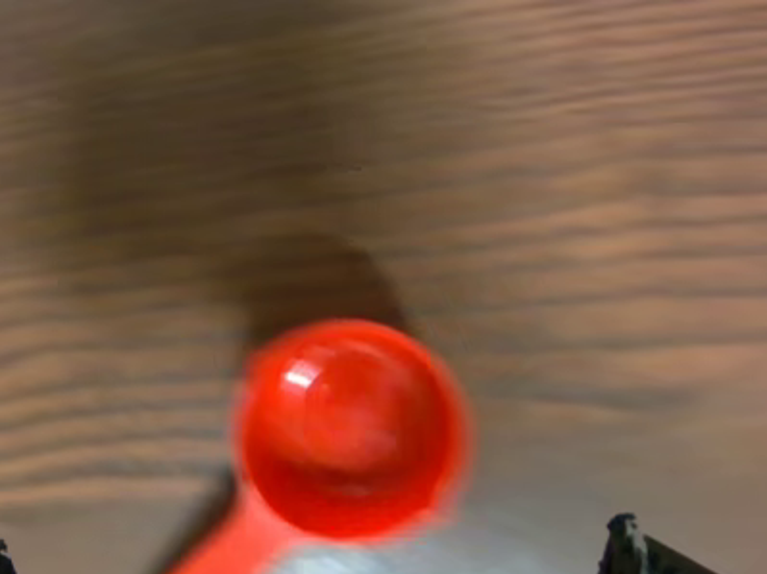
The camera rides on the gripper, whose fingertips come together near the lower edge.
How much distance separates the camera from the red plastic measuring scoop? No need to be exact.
approximately 0.20 m
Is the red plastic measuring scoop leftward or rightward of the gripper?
right
